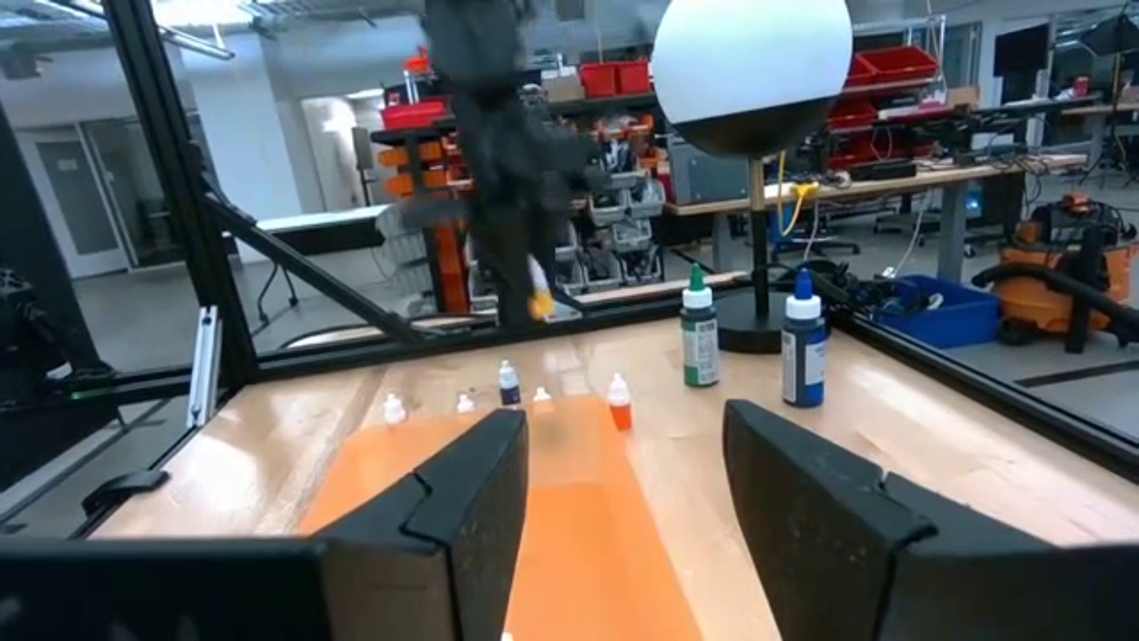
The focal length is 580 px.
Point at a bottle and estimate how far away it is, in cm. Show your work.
Location: (805, 326)
Endpoints: (803, 269), (803, 406)
Size in pixels = 406 - 269 = 137 px
Physical size ≈ 11.9 cm
Depth = focal length · physical size / size in pixels = 580 · 11.9 / 137 = 50.4 cm
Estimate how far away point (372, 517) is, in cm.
6.1
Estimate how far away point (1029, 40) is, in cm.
351.6
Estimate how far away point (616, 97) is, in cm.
233.8
